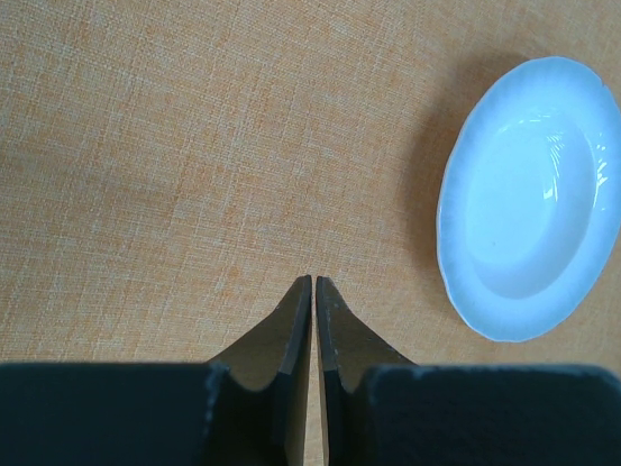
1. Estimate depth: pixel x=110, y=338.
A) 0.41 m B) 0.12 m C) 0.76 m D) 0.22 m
D) 0.22 m
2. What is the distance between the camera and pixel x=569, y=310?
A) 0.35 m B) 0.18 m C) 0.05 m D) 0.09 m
A) 0.35 m
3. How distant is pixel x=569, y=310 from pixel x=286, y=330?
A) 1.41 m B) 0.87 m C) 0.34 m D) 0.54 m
C) 0.34 m
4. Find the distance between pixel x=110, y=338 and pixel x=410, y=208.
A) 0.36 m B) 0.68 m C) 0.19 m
C) 0.19 m
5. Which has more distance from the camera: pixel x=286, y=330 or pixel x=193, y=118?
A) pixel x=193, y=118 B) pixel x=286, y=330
A) pixel x=193, y=118
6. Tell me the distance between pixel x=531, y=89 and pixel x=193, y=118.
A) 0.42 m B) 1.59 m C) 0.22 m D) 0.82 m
C) 0.22 m
